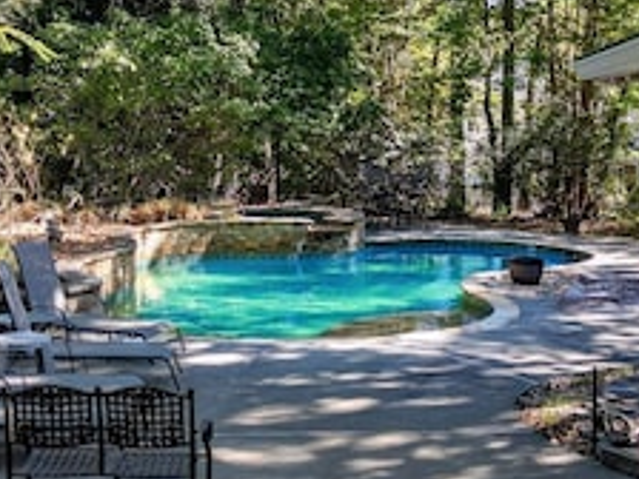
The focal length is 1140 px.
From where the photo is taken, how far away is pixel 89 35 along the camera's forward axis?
17.6 meters

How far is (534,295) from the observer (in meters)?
12.8

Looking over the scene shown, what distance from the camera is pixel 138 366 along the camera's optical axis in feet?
30.4

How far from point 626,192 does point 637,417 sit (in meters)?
12.4

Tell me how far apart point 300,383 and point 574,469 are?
8.72ft

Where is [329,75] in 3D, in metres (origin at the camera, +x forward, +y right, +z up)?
(19.87, 0.18, 2.89)

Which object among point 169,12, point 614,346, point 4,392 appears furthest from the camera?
point 169,12

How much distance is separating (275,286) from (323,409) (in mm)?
7902

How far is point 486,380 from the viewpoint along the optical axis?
8.81 metres

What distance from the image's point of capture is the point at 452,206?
20.4 metres

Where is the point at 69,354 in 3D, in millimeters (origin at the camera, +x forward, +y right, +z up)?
(8081, -1752, -801)

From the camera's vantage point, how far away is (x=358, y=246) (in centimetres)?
1791

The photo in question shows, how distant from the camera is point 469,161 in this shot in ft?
67.6

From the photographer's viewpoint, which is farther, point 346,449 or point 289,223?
point 289,223

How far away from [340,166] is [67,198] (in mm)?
5401

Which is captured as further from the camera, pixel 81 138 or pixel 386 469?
pixel 81 138

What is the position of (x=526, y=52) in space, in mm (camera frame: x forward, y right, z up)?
(19399, 3558, 3220)

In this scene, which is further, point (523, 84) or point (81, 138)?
point (523, 84)

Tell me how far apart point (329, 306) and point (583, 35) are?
23.7ft

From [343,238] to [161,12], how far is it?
236 inches

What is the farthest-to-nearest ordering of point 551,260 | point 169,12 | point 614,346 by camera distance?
1. point 169,12
2. point 551,260
3. point 614,346

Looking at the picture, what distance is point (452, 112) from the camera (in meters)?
20.9

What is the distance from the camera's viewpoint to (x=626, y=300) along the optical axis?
12485 millimetres
